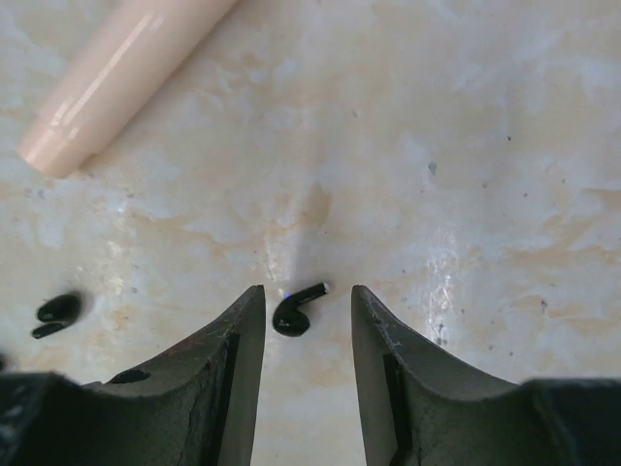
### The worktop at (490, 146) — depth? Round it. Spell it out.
Nineteen centimetres.

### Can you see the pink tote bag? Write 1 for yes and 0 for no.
0

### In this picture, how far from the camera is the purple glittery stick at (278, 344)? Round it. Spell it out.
Purple glittery stick not found.

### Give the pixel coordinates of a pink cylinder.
(117, 77)

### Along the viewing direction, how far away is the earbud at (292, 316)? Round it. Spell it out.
Twenty centimetres.

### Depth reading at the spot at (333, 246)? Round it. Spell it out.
Twenty centimetres.

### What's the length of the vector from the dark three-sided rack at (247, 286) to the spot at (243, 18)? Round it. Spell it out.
Not in this picture.

